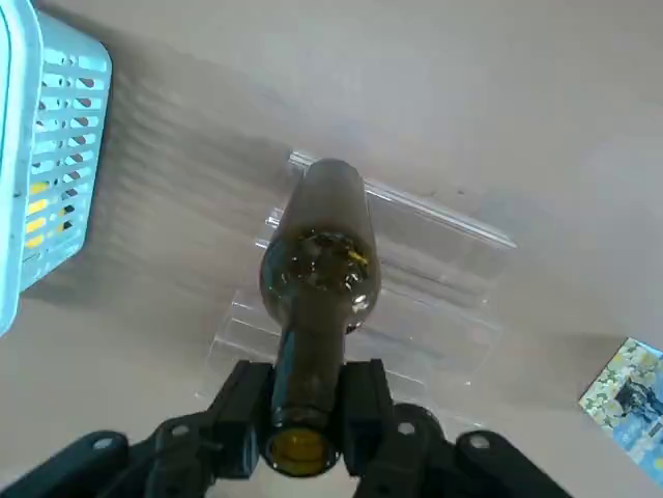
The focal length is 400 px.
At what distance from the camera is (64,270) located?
515 mm

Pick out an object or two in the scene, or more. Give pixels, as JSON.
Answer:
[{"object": "held bottle", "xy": [329, 266]}]

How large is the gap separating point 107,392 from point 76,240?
242 mm

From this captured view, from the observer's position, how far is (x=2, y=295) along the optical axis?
0.332m

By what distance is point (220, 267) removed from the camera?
20.21 inches

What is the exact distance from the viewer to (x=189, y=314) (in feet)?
1.760

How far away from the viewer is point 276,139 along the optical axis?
461 mm

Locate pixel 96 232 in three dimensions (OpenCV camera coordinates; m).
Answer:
(-0.298, -0.026, 0.498)

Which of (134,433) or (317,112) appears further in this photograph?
(134,433)

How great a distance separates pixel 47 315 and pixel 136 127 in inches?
11.48

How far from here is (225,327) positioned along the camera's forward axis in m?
0.542

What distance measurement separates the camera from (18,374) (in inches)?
22.37

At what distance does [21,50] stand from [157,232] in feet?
0.834

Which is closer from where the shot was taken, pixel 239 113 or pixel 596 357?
pixel 239 113

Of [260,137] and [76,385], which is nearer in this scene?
[260,137]

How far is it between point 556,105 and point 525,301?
24.5 centimetres

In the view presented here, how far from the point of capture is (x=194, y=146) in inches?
18.27

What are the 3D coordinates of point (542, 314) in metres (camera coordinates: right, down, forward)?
(0.279, 0.083, 0.536)
